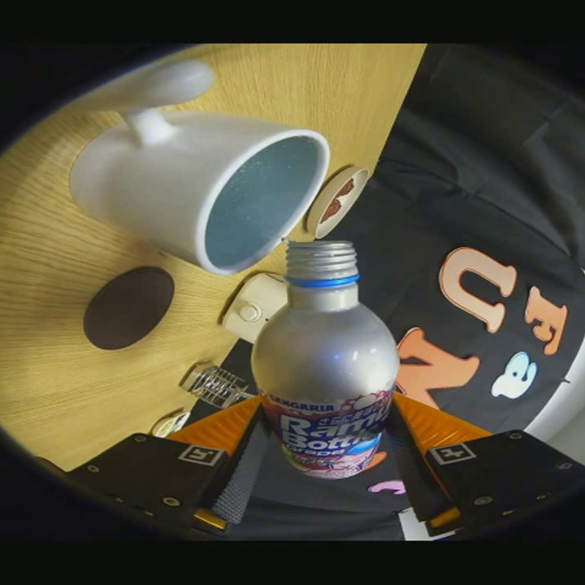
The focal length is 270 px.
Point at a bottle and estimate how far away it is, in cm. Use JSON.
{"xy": [326, 360], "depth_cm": 9.6}
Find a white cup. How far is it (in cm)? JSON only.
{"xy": [200, 179], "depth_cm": 6.7}
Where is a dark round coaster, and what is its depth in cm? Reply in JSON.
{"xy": [127, 307], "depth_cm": 18.4}
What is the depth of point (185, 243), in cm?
7.9
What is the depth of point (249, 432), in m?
0.10
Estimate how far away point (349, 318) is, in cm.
10.4
